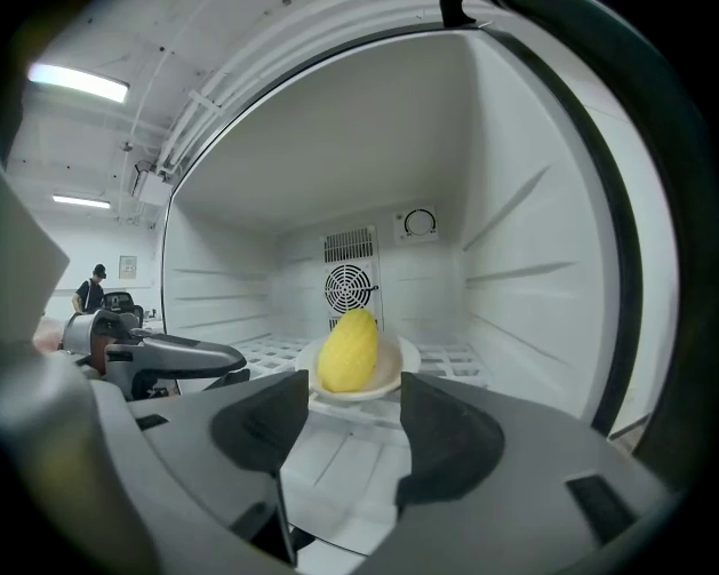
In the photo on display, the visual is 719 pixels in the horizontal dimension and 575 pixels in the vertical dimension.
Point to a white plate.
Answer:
(396, 372)

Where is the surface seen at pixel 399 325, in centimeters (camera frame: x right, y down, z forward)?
(6.1, 5.7, 25.7)

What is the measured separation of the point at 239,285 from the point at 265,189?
0.174 m

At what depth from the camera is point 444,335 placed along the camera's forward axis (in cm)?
23.3

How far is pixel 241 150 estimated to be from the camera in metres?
0.121

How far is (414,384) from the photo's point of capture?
0.082 metres

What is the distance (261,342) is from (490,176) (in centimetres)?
37.1

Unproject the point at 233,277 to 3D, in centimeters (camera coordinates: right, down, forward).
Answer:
(-21.7, -1.8, 25.9)

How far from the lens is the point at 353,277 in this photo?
0.272 m

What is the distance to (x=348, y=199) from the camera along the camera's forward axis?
0.242 metres

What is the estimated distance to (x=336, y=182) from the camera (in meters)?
0.198

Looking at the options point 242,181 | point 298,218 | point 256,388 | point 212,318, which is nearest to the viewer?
point 256,388

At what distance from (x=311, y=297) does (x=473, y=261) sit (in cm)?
26.1

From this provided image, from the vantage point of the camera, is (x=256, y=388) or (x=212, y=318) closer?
(x=256, y=388)

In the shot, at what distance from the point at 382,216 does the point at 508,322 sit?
22.3cm

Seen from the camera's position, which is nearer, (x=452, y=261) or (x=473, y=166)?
(x=473, y=166)

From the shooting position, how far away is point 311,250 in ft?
1.018

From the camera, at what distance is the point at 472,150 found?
0.105 meters
